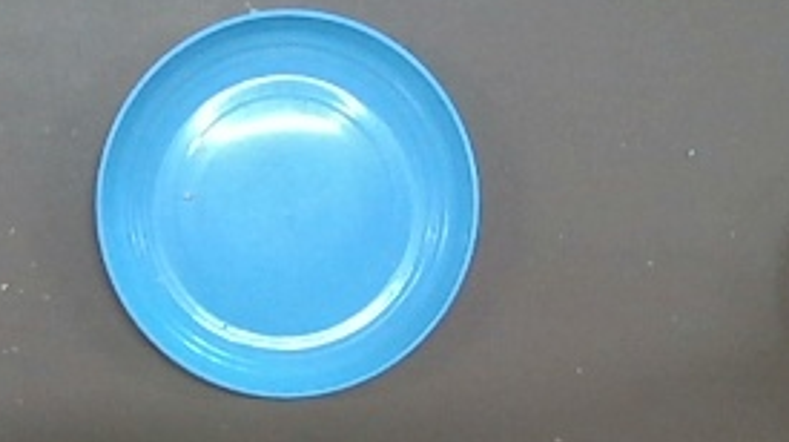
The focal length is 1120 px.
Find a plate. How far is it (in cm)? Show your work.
Pixel: (291, 173)
Edge pixels: (288, 10), (288, 397)
Size in pixels = 397 − 10 = 387 px
Actual size ≈ 19.8 cm
Depth = focal length × actual size / size in pixels = 1120 × 19.8 / 387 = 57.3 cm
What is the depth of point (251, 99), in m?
0.577
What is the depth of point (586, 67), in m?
0.598
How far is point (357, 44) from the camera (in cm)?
56.4
